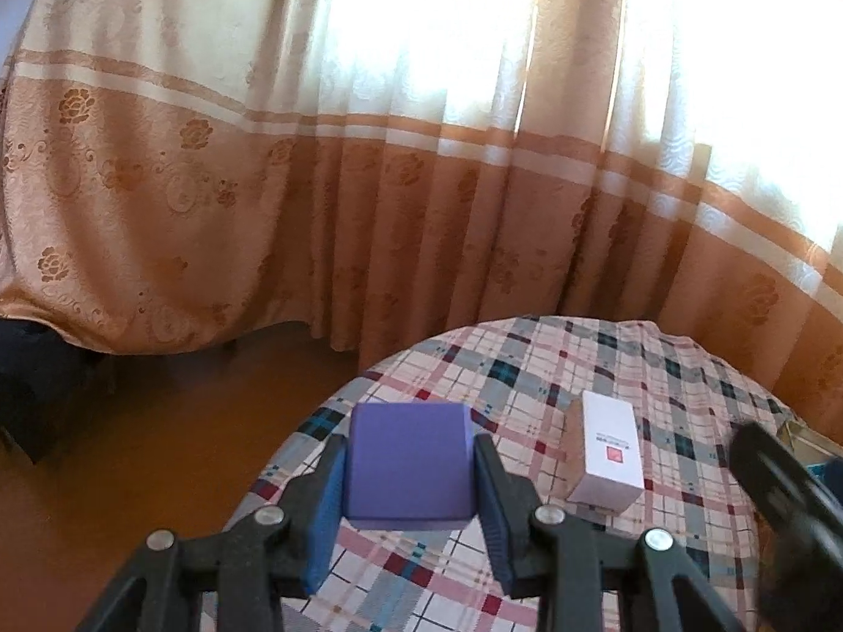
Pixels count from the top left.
Is the purple block located at x=410, y=455 too wide to fit between the fingers when they open to 2cm?
yes

Quick one: is the white box located at x=600, y=444 closer to the lens than the purple block located at x=410, y=455, or farther?
farther

Tell me which way the white box located at x=600, y=444 should move sideways to be centred in the frame.
left

Compared to the purple block located at x=410, y=455, is the white box located at x=600, y=444 more to the left or to the right in this photo?
right

